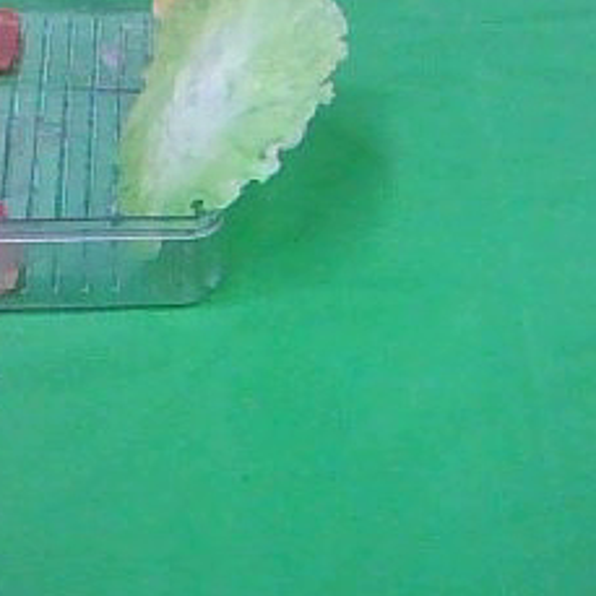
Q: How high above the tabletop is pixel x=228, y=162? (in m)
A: Its height is 0.06 m.
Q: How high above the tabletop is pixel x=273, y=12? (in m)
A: It's 0.07 m up.
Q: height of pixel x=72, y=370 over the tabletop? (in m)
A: Its height is 0.00 m.
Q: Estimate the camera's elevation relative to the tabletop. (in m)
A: It's 0.35 m up.
